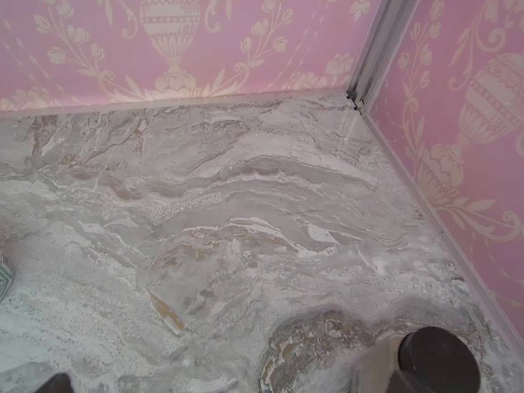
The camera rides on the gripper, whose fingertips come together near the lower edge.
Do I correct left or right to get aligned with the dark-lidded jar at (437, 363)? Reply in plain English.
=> To center on the dark-lidded jar at (437, 363), the arm must translate right.
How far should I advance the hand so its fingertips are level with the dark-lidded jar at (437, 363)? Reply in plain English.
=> Projected onto the approach axis, the distance from the fingertips to the dark-lidded jar at (437, 363) comes to 75 millimeters.
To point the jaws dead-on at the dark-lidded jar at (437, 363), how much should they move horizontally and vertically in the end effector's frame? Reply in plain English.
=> Aligning the claw with the dark-lidded jar at (437, 363) in the gripper's own frame takes 126 millimeters right and 79 millimeters down.
